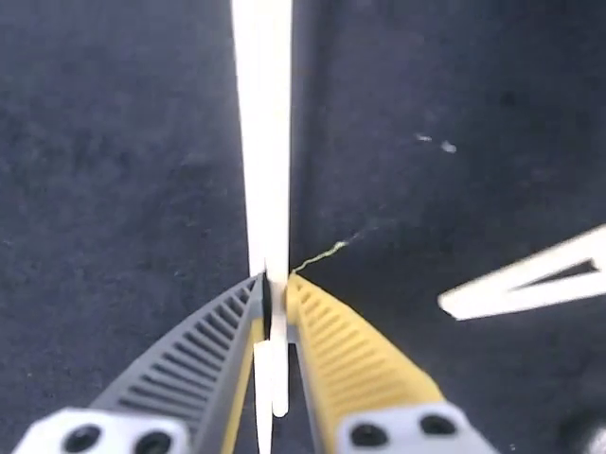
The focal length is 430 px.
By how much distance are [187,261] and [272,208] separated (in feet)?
0.11

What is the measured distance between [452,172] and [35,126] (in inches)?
4.23

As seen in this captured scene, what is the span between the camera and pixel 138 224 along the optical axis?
122mm

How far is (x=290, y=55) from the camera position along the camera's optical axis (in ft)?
0.33

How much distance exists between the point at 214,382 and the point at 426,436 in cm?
4.1

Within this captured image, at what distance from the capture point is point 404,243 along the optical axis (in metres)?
0.12

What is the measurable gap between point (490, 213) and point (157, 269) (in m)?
0.10

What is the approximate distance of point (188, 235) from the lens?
4.89 inches

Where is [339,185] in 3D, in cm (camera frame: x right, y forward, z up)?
(1.3, 11.6, 1.0)

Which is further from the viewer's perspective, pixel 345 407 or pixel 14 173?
pixel 14 173

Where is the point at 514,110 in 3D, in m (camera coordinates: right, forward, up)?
(0.054, 0.106, 0.027)

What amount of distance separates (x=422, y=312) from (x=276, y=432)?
0.08 m

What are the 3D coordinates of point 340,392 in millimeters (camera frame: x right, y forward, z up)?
(10, 87, -35)

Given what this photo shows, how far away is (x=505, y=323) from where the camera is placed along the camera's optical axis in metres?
0.14

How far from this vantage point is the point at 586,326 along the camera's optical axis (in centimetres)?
13.9

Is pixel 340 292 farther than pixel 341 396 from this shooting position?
Yes

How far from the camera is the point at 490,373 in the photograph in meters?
0.15

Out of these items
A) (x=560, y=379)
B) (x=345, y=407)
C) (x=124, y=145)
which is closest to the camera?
(x=345, y=407)

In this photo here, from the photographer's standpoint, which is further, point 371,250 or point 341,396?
point 371,250

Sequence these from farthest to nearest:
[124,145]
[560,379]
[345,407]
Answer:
[560,379] → [124,145] → [345,407]

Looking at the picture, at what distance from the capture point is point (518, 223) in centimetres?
12.1

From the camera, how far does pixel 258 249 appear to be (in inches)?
4.94

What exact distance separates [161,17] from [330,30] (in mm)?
38
